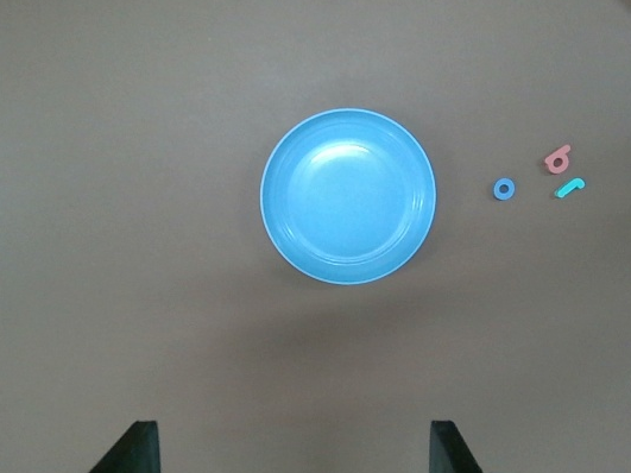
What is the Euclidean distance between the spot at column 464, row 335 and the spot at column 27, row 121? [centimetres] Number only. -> 57.5
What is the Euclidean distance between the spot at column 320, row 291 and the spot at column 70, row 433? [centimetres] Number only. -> 38.1
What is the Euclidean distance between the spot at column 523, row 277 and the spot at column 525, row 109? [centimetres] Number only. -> 19.8
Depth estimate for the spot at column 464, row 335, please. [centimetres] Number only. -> 56.8
